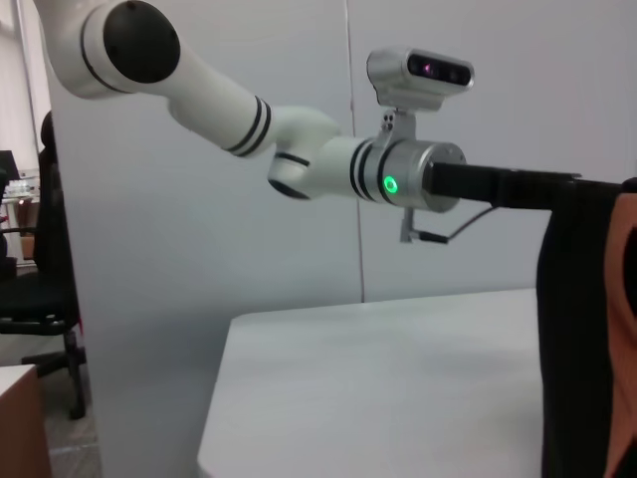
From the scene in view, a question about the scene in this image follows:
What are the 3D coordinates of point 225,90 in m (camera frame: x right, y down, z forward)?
(-0.088, -0.133, 0.534)

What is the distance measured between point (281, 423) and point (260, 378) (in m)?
0.106

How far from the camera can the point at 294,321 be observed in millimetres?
803

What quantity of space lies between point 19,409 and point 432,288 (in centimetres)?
79.2

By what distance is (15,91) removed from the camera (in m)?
4.249

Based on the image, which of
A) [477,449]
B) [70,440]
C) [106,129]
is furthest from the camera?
[70,440]

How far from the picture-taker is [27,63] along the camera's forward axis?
4.321 m

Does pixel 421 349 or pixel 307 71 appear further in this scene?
pixel 307 71

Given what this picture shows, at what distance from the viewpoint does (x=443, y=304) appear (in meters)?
0.846

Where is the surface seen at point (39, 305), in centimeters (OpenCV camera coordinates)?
(-108.2, 24.5, 230.4)

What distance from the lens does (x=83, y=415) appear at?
95.63 inches

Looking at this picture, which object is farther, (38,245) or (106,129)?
(38,245)

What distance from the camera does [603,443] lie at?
260 mm

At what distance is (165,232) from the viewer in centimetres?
85.9

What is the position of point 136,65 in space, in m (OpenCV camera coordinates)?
(-0.145, -0.135, 0.469)

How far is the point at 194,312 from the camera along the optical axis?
880mm

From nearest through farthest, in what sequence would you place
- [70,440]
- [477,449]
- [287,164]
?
[477,449]
[287,164]
[70,440]

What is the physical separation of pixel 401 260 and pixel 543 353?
23.46 inches

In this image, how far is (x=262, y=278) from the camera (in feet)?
2.885

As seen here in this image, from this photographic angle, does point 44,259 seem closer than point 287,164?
No

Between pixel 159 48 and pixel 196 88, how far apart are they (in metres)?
0.048

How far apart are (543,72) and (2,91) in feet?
13.668

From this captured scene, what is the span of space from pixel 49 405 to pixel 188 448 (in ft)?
6.312
